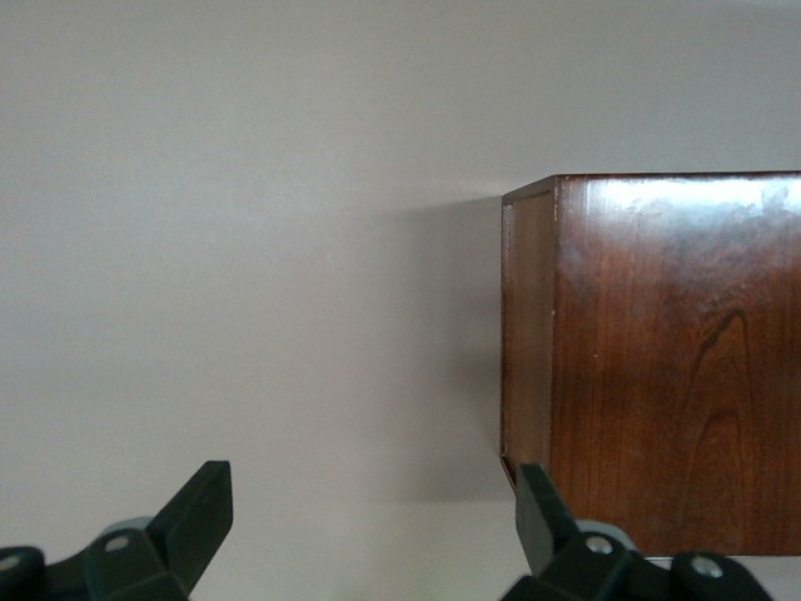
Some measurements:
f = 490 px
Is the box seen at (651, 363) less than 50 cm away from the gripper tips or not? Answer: yes
